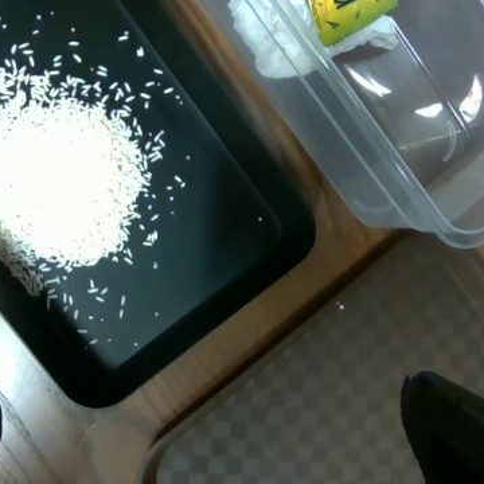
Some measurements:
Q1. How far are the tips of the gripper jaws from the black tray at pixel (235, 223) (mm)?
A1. It's 220 millimeters.

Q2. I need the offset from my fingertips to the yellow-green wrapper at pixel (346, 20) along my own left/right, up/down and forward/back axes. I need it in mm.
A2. To get to the yellow-green wrapper at pixel (346, 20): 93 millimeters right, 78 millimeters up and 237 millimeters forward.

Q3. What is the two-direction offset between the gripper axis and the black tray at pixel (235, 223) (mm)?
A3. To center the black tray at pixel (235, 223) on the tool axis, the gripper moves 26 millimeters right and 51 millimeters down.

